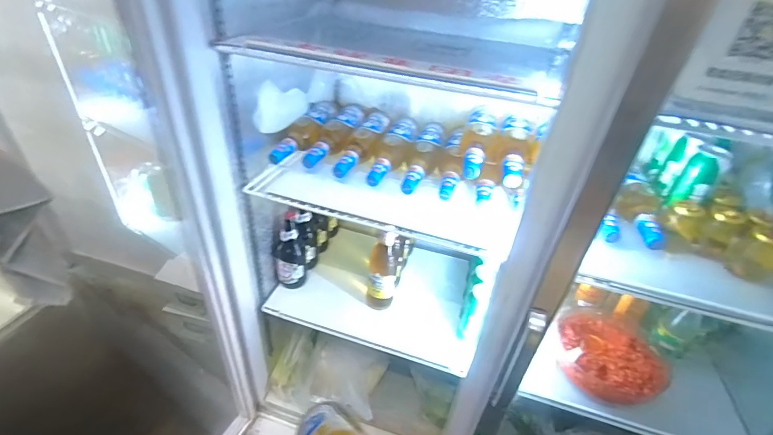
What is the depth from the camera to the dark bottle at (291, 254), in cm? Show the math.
Edges: (286, 212), (296, 288)
Physical size across the line of sight ≈ 19.7 cm
Apparent size = √((296 - 286)² + (288 - 212)²) = 77 px
Focal length ≈ 380 px
Distance from the camera = focal length × physical size / apparent size = 380 × 19.7 / 77 = 97.2 cm
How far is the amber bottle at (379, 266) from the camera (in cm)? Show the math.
Edges: (385, 232), (379, 310)
Physical size across the line of sight ≈ 19.1 cm
Apparent size = √((385 - 379)² + (310 - 232)²) = 78 px
Distance from the camera = focal length × physical size / apparent size = 380 × 19.1 / 78 = 93.1 cm
